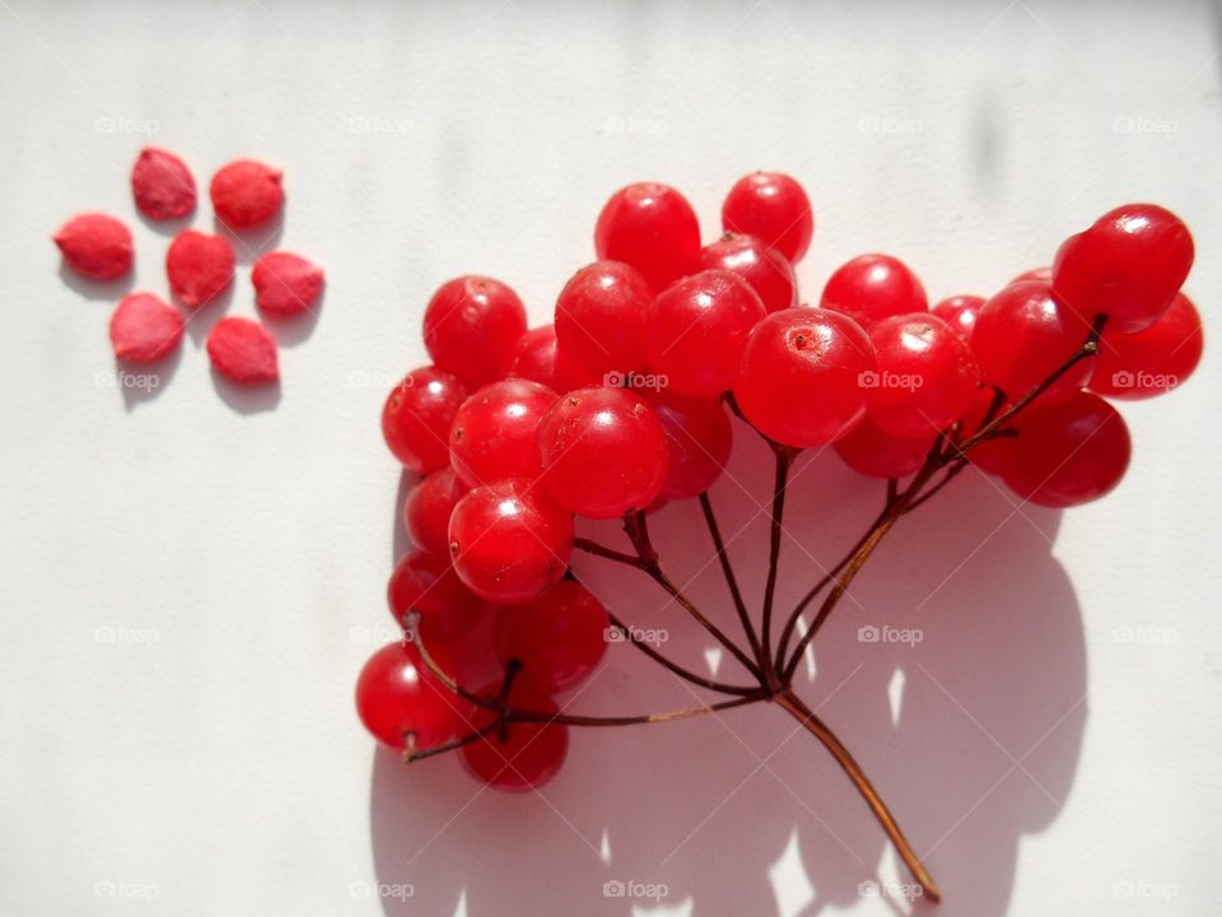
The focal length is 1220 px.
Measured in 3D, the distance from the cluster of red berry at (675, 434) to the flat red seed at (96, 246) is 2 inches.
